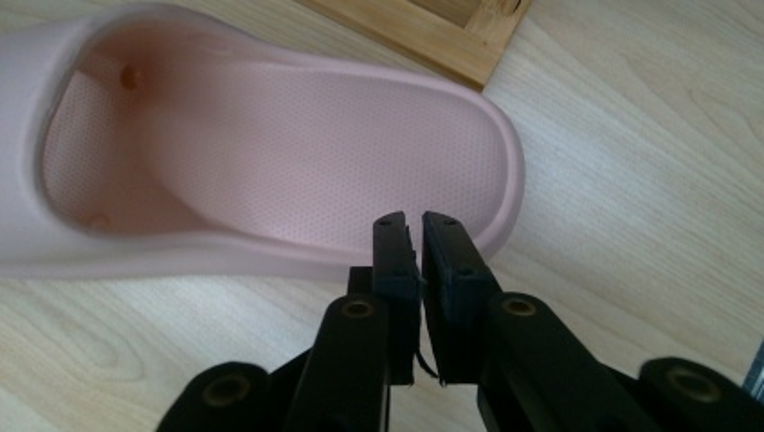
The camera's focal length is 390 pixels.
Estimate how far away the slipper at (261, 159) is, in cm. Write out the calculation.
Real size ≈ 9.0 cm
Edge pixels: (261, 272), (262, 41)
Apparent size = √((262 - 261)² + (272 - 41)²) = 231 px
Depth = focal length · real size / apparent size = 390 · 9.0 / 231 = 15.2 cm
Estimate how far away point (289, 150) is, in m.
0.15
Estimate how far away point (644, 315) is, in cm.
16.5
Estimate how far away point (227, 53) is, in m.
0.15
